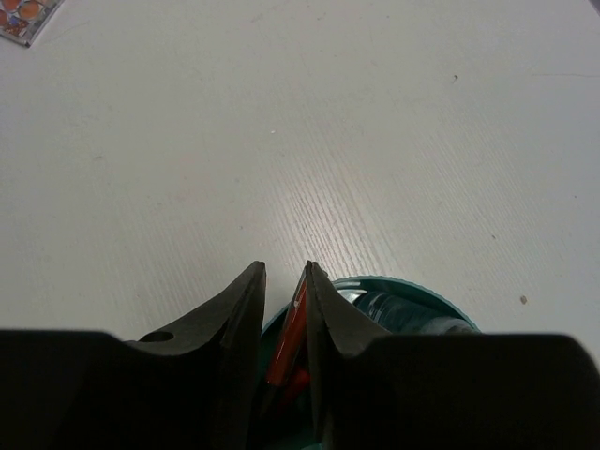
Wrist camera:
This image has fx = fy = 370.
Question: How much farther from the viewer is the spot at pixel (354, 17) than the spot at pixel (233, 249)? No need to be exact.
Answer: 53mm

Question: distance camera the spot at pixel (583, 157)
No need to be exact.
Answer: 327mm

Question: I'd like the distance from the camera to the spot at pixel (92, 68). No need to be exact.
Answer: 333mm

